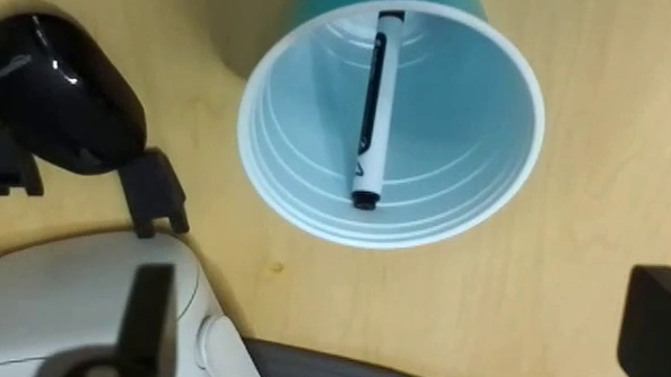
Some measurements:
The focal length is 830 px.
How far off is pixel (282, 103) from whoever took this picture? Looking through the camera, pixel (282, 103) is about 12.0 inches away.
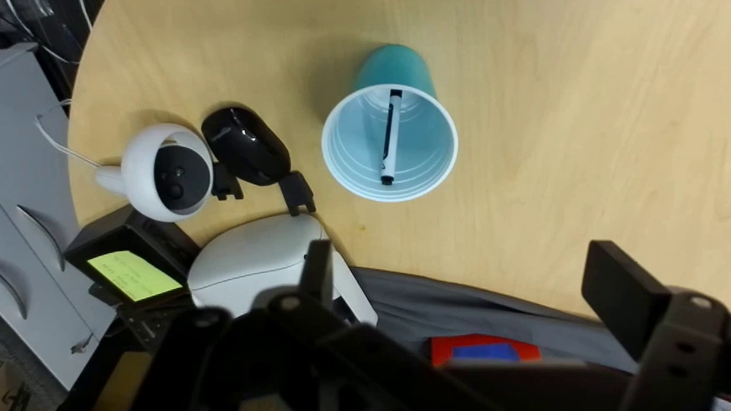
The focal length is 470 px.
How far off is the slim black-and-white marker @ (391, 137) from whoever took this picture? Looking through the camera, the slim black-and-white marker @ (391, 137) is about 14.8 inches away.
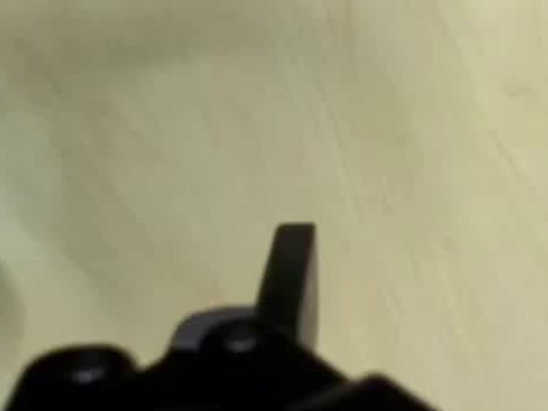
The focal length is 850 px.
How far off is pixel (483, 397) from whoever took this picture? Looking through the camera, pixel (483, 397) is about 23.5 inches away.
